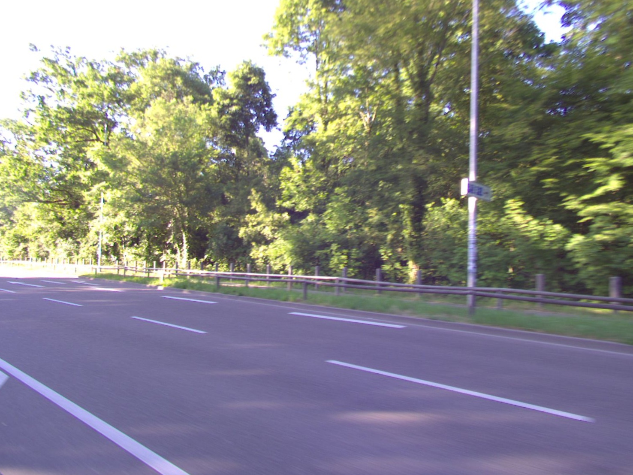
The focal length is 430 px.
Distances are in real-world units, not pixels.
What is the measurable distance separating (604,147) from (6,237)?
2372 inches

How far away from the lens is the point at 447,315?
895 cm

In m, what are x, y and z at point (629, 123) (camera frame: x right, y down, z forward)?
(7.74, -2.73, 10.75)

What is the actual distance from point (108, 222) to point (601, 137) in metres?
32.5

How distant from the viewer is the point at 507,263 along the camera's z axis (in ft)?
42.8

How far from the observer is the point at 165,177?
28274 mm

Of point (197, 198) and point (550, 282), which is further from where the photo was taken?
point (197, 198)

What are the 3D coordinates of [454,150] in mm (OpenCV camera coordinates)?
(4966, -3031, 15513)

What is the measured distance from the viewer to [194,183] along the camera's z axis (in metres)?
28.9

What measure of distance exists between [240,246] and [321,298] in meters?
13.6

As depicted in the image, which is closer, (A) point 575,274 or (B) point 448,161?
(A) point 575,274

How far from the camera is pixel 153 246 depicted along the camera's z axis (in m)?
37.7

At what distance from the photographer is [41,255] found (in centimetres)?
4911

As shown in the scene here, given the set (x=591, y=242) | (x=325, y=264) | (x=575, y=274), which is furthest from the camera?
(x=325, y=264)

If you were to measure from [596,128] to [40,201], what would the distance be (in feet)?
142

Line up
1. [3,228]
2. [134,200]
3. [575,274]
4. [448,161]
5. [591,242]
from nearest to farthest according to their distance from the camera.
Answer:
[591,242] → [575,274] → [448,161] → [134,200] → [3,228]

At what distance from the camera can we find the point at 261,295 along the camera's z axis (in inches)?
516

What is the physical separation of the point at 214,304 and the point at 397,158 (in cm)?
952

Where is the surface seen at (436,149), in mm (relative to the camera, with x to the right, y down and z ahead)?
(4314, -3076, 15518)

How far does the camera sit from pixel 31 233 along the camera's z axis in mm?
50975

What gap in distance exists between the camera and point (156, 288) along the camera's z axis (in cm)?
1808

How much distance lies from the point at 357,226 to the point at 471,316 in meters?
13.0

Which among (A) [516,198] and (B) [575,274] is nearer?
(B) [575,274]
